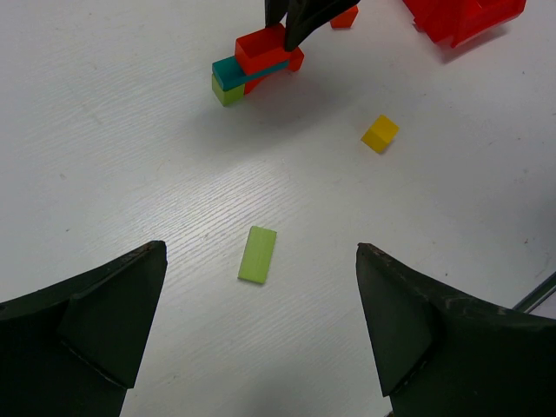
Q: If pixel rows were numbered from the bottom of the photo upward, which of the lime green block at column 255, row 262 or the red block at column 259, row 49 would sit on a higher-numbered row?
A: the red block
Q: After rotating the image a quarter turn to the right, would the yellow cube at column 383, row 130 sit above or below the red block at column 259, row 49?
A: below
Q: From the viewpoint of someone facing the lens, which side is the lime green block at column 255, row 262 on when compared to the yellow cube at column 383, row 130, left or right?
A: right
